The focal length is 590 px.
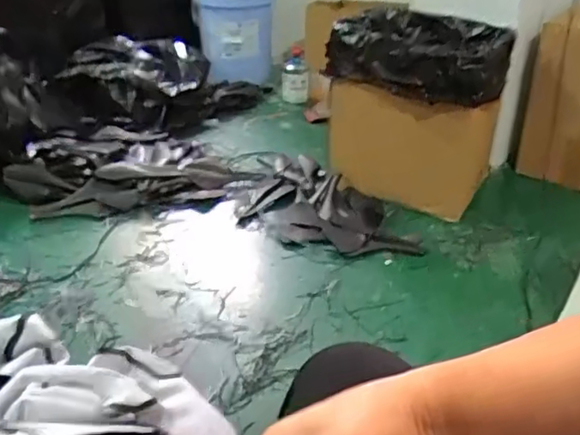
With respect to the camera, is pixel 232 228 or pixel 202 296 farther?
pixel 232 228

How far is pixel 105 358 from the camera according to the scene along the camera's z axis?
97.4 centimetres

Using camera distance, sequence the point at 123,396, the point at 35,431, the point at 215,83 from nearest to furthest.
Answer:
the point at 35,431, the point at 123,396, the point at 215,83

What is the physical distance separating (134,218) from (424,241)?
69.4 centimetres

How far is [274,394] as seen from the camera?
38.67 inches

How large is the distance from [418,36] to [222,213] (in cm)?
71.1

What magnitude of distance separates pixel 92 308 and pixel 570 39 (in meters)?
1.248

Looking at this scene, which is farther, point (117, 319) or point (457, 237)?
point (457, 237)

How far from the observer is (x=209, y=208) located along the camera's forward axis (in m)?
1.485

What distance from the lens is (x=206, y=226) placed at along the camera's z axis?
1426 mm

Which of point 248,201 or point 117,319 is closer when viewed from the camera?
point 117,319

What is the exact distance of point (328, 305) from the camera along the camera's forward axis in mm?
1178

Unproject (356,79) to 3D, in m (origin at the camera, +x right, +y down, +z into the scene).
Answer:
(0.157, -0.326, 1.373)

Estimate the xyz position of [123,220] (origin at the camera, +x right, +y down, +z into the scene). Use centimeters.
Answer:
(-39.6, 0.8, 141.0)

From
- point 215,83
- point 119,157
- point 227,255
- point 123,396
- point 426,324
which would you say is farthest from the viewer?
point 215,83

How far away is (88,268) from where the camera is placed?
124.8cm

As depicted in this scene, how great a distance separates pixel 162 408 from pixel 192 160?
2.618 ft

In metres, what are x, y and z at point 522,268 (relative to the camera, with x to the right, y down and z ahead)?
(0.502, 0.111, 1.264)

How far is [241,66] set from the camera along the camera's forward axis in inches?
84.79

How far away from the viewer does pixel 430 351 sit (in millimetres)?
1081

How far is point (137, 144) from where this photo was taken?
164.2 cm

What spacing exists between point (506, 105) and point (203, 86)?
3.234 feet

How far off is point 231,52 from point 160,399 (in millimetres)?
1415
